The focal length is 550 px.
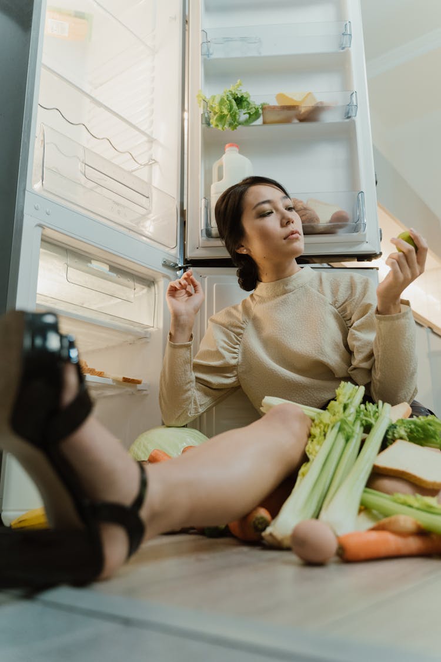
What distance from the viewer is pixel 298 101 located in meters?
1.90

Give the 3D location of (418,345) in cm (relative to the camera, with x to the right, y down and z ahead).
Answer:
(127, 9, 351)

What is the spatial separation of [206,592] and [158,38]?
2160mm

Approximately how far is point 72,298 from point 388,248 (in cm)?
222

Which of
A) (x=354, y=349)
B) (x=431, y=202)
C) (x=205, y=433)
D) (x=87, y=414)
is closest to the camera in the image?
(x=87, y=414)

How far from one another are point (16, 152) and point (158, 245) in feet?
1.87

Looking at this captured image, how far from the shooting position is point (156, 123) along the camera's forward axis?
2.07 meters

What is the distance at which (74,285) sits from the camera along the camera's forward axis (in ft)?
5.62

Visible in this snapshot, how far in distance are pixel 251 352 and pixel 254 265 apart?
1.09 ft

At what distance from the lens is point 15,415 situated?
0.46 m

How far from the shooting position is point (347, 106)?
6.22ft

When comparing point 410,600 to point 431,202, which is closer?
point 410,600

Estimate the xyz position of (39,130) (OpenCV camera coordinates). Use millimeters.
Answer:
(-510, -563, 1537)

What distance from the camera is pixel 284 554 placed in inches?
29.7

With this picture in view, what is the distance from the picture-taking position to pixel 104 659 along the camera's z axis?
0.47m

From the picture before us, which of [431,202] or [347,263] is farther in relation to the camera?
[431,202]

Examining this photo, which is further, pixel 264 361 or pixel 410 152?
pixel 410 152

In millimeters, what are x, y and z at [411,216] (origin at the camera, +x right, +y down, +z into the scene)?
(1205, -720, 3449)

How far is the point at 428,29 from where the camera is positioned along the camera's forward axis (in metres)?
3.18

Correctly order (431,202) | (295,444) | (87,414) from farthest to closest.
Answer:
(431,202)
(295,444)
(87,414)

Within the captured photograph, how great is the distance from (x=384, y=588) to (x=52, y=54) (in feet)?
6.45

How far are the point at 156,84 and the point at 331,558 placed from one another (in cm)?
193

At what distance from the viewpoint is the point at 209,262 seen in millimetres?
1910
